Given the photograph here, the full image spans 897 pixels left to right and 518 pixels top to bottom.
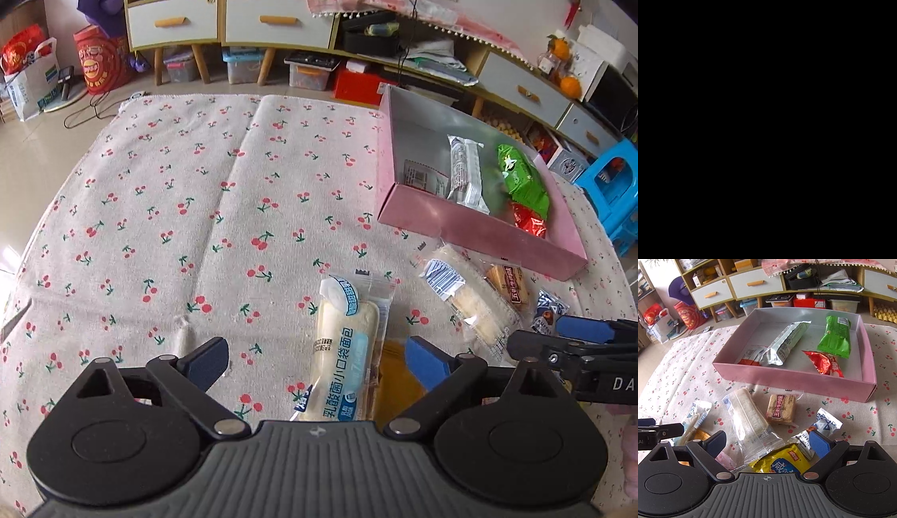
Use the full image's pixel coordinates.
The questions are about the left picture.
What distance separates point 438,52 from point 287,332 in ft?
3.651

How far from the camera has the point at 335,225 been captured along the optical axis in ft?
0.768

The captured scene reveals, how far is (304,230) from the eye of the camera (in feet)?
0.755

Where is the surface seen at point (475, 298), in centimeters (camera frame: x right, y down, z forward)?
(11.5, 2.0, 19.2)

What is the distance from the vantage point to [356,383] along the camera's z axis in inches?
5.59

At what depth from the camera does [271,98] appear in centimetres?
32.3

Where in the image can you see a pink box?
(471, 233)

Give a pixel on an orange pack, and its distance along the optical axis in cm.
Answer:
(395, 379), 17.2 cm

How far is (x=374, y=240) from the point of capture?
233 millimetres

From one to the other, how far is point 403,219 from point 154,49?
1.190 metres

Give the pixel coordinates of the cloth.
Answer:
[200,200]

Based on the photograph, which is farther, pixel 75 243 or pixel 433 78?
pixel 433 78

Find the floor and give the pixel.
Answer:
(40,152)

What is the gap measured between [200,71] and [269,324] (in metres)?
1.143

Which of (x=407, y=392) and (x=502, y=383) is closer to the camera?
(x=502, y=383)

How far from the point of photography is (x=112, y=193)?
224mm

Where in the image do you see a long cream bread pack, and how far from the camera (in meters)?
[347,351], 0.148 meters

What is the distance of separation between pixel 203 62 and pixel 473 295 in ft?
3.856

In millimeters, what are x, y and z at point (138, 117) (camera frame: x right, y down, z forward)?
(-222, -193, 286)

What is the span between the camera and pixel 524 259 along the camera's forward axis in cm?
24.3

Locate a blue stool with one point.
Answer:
(614, 188)

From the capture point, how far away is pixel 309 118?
31.3 centimetres

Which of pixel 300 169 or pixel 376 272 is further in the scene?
pixel 300 169
